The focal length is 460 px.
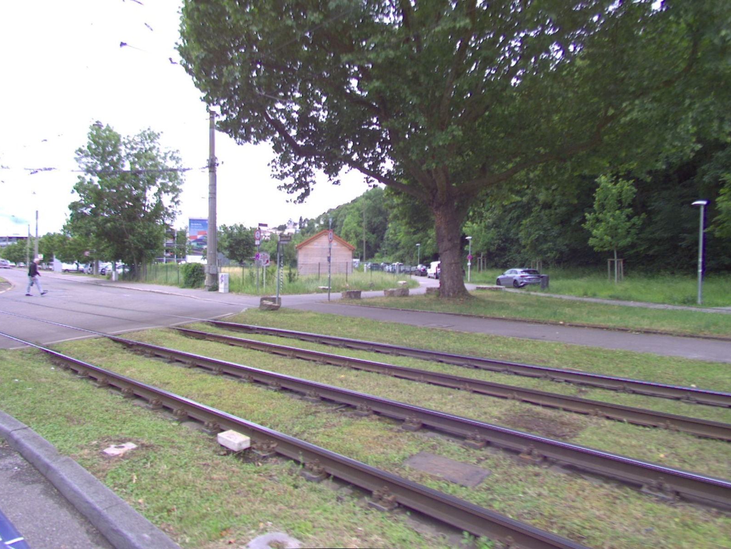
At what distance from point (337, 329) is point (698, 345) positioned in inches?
287

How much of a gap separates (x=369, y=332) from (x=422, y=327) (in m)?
1.60

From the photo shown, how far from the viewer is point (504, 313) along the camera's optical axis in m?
14.1

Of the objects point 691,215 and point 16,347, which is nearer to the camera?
point 16,347

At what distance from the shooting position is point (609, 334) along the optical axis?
1051cm

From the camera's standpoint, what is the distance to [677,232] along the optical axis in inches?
1215

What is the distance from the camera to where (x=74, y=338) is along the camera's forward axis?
858 centimetres

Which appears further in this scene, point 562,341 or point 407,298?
point 407,298

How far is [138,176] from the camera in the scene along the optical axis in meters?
38.2

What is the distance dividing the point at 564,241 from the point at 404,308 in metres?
28.2

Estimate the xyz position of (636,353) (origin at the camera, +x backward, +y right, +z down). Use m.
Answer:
(-8.30, 4.73, 1.35)

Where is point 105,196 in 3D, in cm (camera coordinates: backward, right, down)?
(-4055, -2388, -702)

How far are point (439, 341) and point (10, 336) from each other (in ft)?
27.0

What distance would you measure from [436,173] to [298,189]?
6.62 m

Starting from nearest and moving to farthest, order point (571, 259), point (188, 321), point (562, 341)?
1. point (562, 341)
2. point (188, 321)
3. point (571, 259)

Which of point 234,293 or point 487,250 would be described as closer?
point 234,293

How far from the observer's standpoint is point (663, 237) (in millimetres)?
35557

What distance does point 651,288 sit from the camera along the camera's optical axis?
2415cm

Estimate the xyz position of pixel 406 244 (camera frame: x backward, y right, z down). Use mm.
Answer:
(-76814, 6784, -4755)

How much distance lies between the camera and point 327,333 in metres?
10.4

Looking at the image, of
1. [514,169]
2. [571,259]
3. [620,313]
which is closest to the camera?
[620,313]

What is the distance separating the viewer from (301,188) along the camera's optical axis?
21284 mm

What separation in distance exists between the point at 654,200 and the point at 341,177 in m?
26.6
